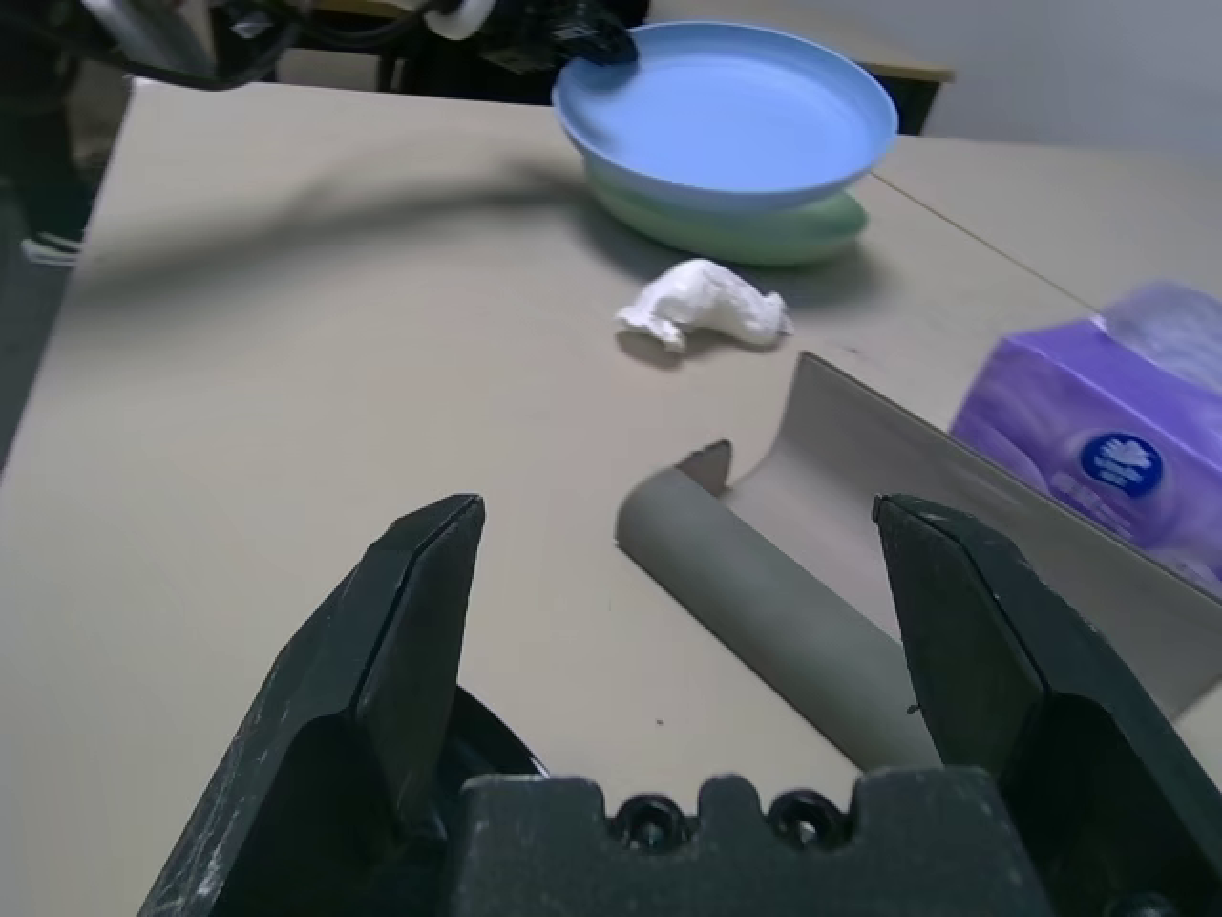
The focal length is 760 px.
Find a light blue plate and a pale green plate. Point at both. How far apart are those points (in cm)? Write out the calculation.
Light blue plate: at (732, 119), depth ≈ 46.1 cm
Pale green plate: at (808, 234), depth ≈ 44.1 cm
Offset across the image ≈ 8.8 cm
Depth offset = 46.1 - 44.1 = 2.0 cm
Straight-line distance = √(offset across the image² + depth offset²) = √(8.8² + 2.0²) = 9.0 cm
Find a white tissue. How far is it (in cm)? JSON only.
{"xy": [697, 295], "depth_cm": 34.5}
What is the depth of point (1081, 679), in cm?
7.8
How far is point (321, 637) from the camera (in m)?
0.087
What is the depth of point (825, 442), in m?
0.274
